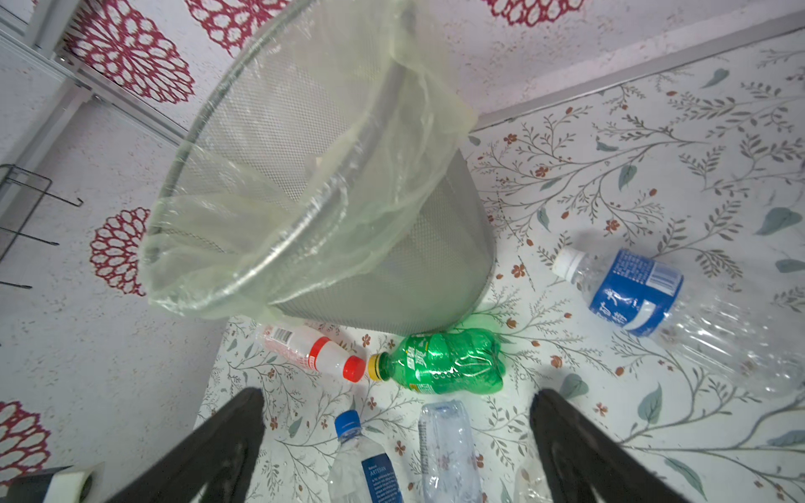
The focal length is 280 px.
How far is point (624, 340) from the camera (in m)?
0.274
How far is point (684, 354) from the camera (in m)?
0.250
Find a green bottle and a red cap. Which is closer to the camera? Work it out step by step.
Green bottle: pixel (437, 364), depth ≈ 30.2 cm
Red cap: pixel (356, 365), depth ≈ 39.6 cm
Compare the depths: 30.2 < 39.6
Closer: green bottle
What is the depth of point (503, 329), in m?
0.335
